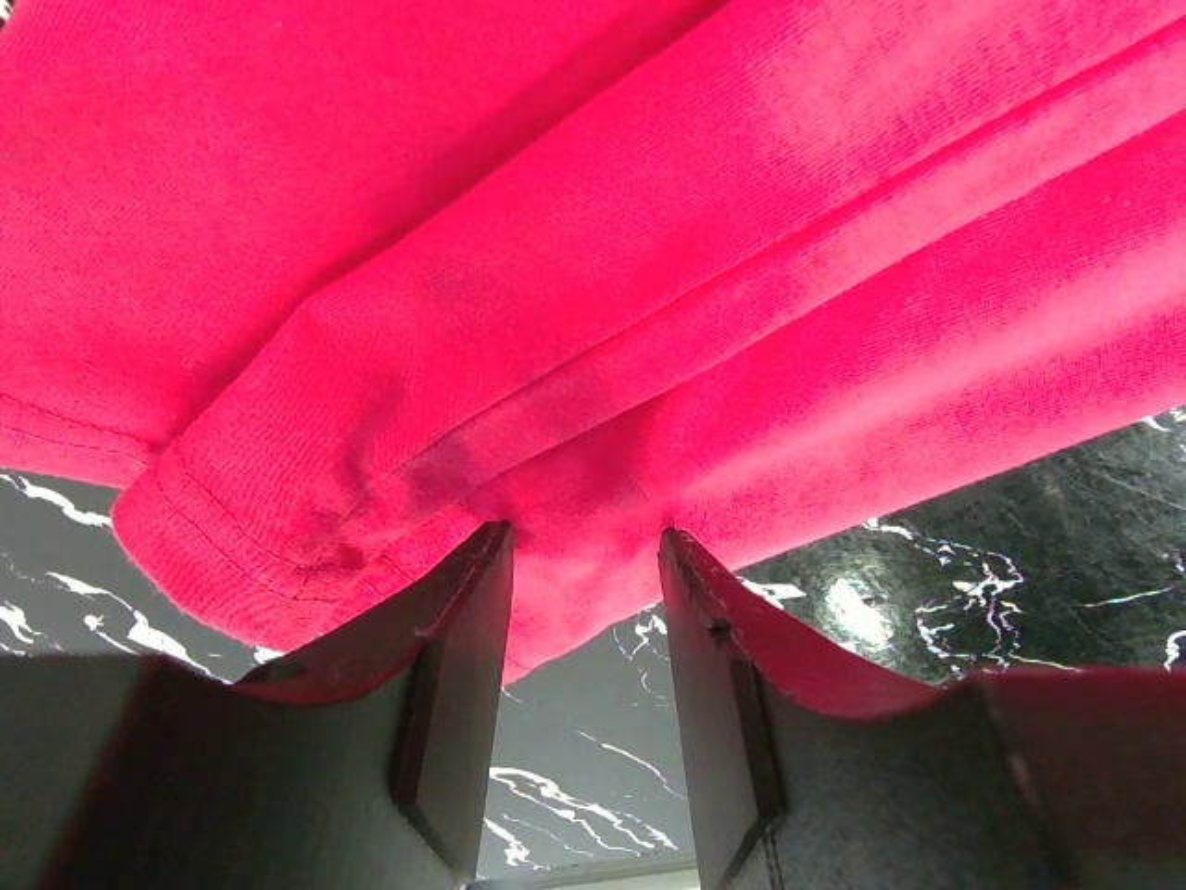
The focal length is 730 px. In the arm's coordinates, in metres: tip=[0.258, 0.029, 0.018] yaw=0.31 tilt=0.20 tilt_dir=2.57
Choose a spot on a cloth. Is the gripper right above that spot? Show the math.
Cloth: pixel (367, 279)
Where the gripper would land: (586, 545)
Gap right in the image ≈ -0.037 m
Gap up in the image ≈ 0.055 m
Image right, in the arm's axes = (cos(yaw), sin(yaw)) = (cos(0.31), sin(0.31)) = (0.952, 0.305)
Image up, in the arm's axes = (-sin(yaw), cos(yaw)) = (-0.305, 0.952)
Move = gap right × image right + gap up × image up = -0.037 × (0.952, 0.305) + 0.055 × (-0.305, 0.952) = (-0.052, 0.041) m
Target = tip + move = (0.258, 0.029) + (-0.052, 0.041) = (0.206, 0.070) m
Length of the move = √((-0.052)² + 0.041²) = 0.066 m
Lined up (within 0.02 m)? 0.066 ≥ 0.02, so no
